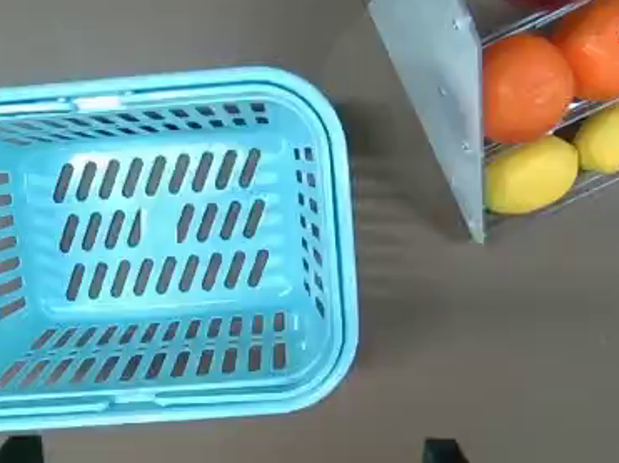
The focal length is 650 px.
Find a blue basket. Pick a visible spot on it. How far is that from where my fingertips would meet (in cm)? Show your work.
Where the fingertips would meet: pixel (237, 448), depth ≈ 15.6 cm
Blue basket: pixel (107, 250), depth ≈ 61.2 cm
Forward = object depth - fingertip depth = 61.2 - 15.6 = 45.6 cm
Right of the fingertips ≈ -14.7 cm
Down from the fingertips ≈ -4.0 cm
Distance = √(forward² + right² + down²) = √(45.6² + (-14.7)² + (-4.0)²) = 48.1 cm
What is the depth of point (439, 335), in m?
0.618
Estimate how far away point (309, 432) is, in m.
0.633
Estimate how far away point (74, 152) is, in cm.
59.9
